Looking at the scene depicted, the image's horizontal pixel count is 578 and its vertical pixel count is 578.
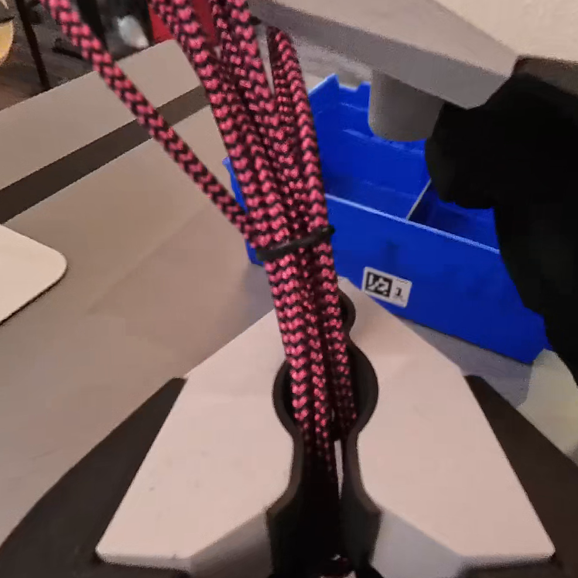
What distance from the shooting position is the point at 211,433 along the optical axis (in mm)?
82

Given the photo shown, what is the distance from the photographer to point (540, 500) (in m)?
0.064

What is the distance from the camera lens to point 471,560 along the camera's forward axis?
5.7cm

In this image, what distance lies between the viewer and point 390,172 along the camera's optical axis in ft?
1.749

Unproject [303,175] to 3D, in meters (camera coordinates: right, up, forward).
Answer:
(0.004, 0.022, 0.096)

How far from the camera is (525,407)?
1.110 ft

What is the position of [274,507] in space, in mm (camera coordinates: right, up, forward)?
(-2, -33, 67)

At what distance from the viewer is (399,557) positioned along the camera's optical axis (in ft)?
0.208

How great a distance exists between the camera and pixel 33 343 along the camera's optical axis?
1.239ft

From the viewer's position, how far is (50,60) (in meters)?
2.589

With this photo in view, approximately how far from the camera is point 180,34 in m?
0.093
